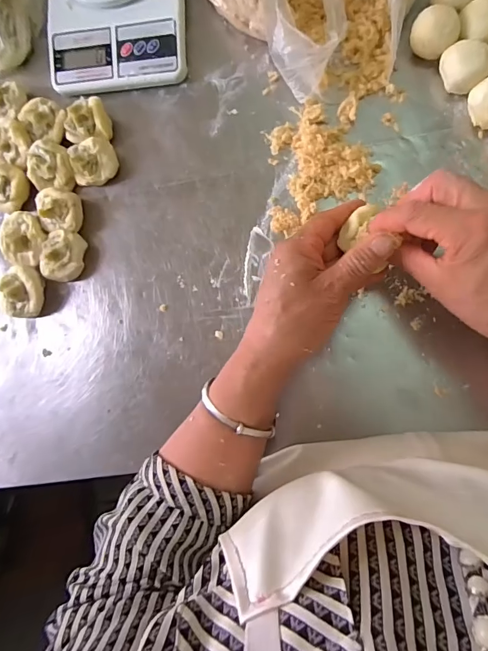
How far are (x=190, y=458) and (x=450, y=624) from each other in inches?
7.12

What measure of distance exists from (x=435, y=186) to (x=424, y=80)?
0.600ft

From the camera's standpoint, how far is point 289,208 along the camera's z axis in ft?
1.283

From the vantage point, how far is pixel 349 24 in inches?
14.12

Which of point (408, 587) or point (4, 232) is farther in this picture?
point (4, 232)

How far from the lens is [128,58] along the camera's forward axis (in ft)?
1.349

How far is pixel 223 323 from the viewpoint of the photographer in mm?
407

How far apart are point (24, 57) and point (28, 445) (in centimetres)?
42.7

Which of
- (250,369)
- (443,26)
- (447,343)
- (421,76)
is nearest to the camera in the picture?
(250,369)

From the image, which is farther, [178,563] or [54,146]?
[54,146]

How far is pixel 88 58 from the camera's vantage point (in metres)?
0.420

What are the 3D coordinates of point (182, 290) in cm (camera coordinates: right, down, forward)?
(-6.1, -3.9, 41.5)

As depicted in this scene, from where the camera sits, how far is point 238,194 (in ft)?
1.327

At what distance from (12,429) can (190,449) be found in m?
0.252

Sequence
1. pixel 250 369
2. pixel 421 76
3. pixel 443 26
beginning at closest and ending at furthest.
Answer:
pixel 250 369 → pixel 443 26 → pixel 421 76

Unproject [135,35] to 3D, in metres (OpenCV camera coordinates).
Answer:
(-0.114, -0.312, 0.406)

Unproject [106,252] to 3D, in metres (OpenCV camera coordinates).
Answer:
(-0.147, -0.083, 0.440)

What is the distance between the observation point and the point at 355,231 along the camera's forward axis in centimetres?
30.8

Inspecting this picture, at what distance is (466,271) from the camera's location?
0.243 meters

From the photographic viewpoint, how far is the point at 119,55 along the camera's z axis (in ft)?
1.352

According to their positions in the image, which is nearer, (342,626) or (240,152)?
(342,626)

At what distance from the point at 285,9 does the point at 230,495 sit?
412 millimetres

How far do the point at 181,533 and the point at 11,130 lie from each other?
42.7 cm
